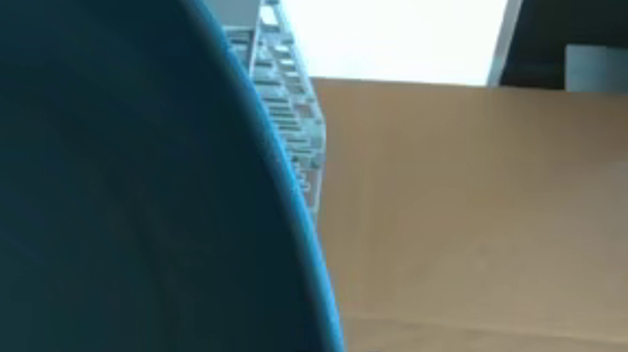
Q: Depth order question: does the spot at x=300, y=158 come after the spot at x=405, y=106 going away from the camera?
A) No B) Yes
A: A
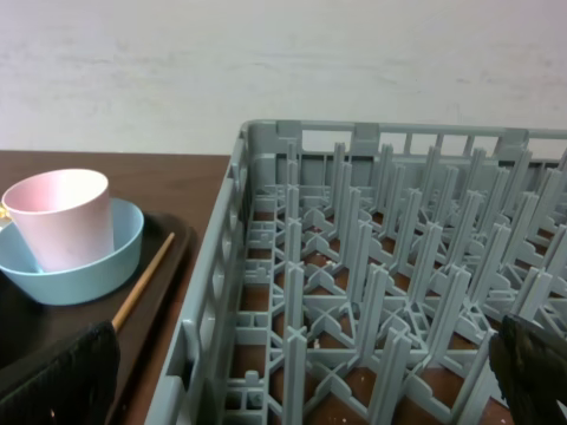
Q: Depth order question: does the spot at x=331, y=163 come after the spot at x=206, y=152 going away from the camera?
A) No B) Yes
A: A
